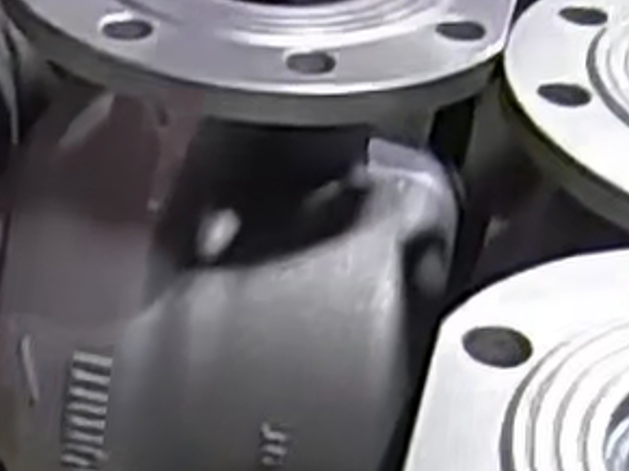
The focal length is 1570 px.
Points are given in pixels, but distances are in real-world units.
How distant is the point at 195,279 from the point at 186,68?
0.115 meters

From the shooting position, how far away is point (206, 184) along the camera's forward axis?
2.087ft

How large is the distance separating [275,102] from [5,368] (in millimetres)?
183

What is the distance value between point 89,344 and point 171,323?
1.40 inches

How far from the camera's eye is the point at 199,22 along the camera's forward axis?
594 millimetres

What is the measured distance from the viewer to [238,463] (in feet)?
2.186

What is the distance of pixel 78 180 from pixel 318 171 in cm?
10.0

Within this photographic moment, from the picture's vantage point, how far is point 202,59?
1.880ft

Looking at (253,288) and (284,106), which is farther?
(253,288)

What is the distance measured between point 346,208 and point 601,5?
0.134 metres

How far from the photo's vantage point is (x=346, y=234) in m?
0.654

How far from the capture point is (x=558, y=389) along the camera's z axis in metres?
0.426

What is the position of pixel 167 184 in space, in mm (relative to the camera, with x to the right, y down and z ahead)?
(-59, -20, 629)

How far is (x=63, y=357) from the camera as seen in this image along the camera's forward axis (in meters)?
0.646

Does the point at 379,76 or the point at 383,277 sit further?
the point at 383,277

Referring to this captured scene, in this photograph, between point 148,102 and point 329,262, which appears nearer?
point 148,102

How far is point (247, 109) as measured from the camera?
1.842 ft

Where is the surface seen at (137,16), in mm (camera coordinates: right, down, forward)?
(-66, -82, 589)

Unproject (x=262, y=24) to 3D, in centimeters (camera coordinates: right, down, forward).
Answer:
(-1.9, -7.9, 58.7)

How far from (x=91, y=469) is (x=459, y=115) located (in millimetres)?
256

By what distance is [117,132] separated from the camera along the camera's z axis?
61.2 centimetres
